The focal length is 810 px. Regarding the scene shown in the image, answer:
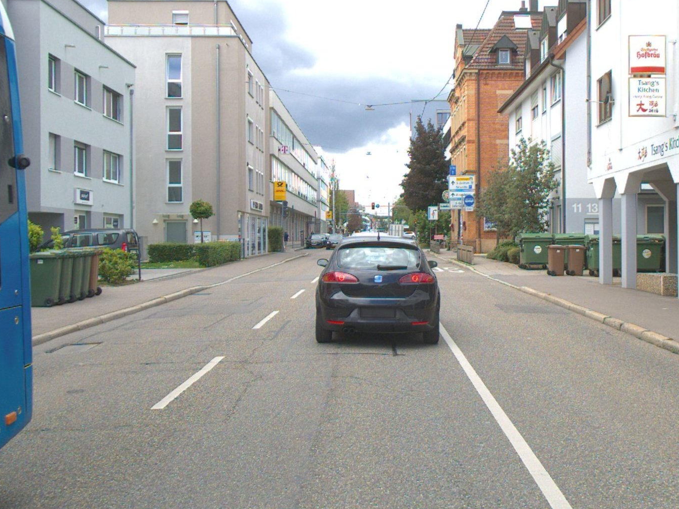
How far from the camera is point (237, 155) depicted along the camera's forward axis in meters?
44.9

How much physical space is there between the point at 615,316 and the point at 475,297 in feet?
18.4

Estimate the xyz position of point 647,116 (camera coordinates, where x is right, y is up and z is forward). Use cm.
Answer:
(664, 283, 1687)

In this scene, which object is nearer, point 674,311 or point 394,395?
point 394,395

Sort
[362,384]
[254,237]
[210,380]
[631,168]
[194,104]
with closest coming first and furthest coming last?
[362,384], [210,380], [631,168], [194,104], [254,237]

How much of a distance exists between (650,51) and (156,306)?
477 inches

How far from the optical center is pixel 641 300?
16801 millimetres

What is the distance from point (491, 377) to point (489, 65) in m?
46.7

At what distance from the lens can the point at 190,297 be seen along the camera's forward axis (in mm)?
21193

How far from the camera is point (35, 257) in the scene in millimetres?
5204

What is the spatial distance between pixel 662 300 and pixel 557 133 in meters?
19.4

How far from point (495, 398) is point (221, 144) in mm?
38991

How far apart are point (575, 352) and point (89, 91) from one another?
28.8 meters

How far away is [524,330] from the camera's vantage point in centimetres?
1287

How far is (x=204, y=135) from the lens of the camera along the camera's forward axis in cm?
4496

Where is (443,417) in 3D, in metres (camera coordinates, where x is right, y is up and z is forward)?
(0.87, -1.30, 6.74)

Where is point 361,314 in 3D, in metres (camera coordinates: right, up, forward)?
(0.29, -0.74, 10.43)

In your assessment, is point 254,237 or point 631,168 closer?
point 631,168

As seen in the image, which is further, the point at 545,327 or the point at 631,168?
the point at 631,168

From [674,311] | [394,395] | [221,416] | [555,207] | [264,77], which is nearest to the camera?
[221,416]

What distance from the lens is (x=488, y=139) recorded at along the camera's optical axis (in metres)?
52.5

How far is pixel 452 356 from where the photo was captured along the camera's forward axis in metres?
10.1

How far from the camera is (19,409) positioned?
15.7 feet
